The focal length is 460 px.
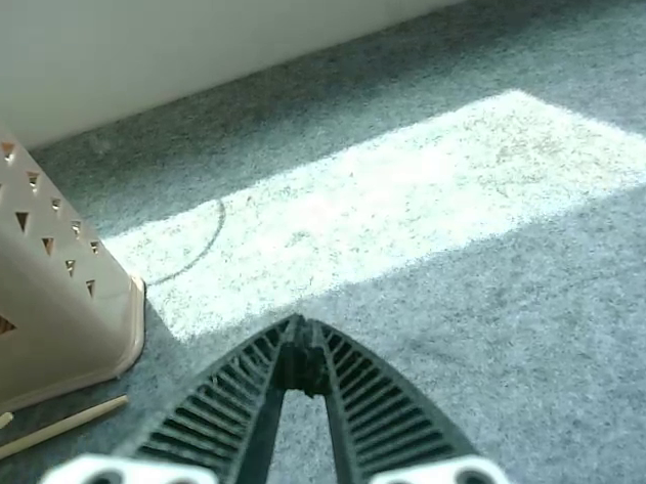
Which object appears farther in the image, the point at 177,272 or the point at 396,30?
the point at 396,30

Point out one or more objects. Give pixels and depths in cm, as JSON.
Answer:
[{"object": "basket", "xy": [56, 293], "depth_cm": 20.2}]

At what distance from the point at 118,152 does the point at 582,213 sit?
344 millimetres

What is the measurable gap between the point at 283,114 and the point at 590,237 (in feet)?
0.795

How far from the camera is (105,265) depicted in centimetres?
24.8

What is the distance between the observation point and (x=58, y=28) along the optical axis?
1.178 feet

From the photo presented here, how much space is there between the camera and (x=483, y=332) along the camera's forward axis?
0.724ft

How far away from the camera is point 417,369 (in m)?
0.215

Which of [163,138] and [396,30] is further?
[396,30]

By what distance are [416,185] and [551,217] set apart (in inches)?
3.20

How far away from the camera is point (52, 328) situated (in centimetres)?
21.0

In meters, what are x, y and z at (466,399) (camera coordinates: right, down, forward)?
(0.063, 0.069, 0.202)

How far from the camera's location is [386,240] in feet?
0.884

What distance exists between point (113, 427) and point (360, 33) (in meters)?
0.382

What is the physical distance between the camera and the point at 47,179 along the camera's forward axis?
0.712 ft

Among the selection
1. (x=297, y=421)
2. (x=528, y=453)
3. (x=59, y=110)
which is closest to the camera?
(x=528, y=453)

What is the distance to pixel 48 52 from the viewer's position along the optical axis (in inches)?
14.52

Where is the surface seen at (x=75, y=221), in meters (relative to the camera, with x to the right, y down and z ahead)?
(-0.122, -0.010, 0.231)
